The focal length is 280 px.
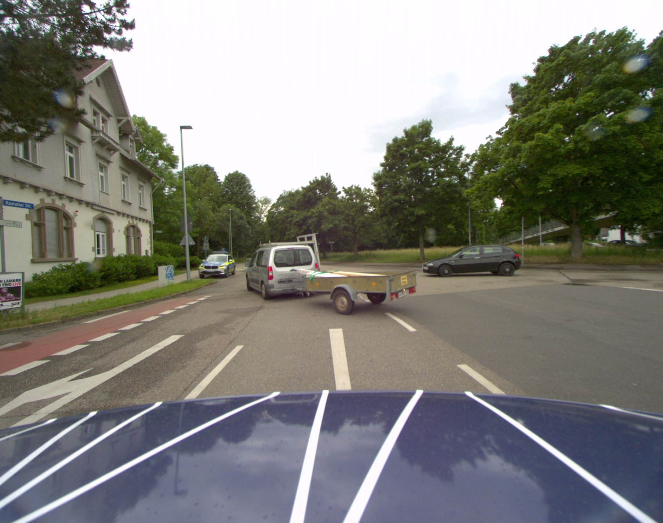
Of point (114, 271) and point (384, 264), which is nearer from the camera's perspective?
point (114, 271)

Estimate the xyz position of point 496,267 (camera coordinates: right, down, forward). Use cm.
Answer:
(725, 23, 1243)

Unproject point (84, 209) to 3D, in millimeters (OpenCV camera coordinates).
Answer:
(-14123, -2992, 15499)

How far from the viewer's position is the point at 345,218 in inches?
1267

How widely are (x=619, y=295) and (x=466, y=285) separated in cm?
405

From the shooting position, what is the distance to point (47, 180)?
12644 mm

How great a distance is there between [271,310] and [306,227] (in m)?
34.7

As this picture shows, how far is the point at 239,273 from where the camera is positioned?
79.4ft

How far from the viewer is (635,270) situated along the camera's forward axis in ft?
48.6

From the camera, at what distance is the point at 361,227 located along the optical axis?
3542 cm

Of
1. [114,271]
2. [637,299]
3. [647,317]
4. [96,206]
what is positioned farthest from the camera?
[96,206]

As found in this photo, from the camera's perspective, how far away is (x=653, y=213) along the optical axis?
15063mm

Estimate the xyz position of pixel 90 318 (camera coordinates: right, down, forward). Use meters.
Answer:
(-6.70, 1.58, 7.65)

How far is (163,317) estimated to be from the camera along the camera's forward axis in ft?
24.5

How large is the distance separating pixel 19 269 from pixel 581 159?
28.5m

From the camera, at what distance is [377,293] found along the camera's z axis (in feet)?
19.6

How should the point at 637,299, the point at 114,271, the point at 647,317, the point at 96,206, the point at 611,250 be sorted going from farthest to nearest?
the point at 611,250, the point at 96,206, the point at 114,271, the point at 637,299, the point at 647,317

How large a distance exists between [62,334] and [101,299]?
5309 millimetres

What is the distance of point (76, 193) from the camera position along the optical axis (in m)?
14.6

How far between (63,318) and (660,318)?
14.0 m

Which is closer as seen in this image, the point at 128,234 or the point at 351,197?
the point at 128,234

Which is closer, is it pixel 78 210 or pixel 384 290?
pixel 384 290

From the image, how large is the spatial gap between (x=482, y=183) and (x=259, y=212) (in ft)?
199
